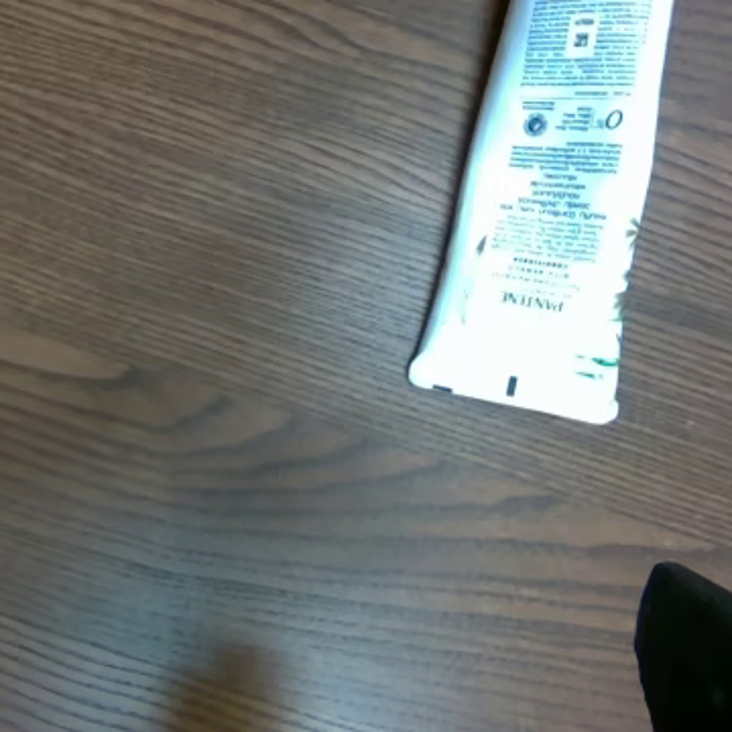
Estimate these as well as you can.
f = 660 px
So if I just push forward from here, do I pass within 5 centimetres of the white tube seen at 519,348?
Nope

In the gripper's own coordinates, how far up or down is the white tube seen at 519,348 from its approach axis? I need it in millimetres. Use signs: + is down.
27

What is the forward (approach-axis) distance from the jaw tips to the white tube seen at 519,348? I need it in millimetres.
148

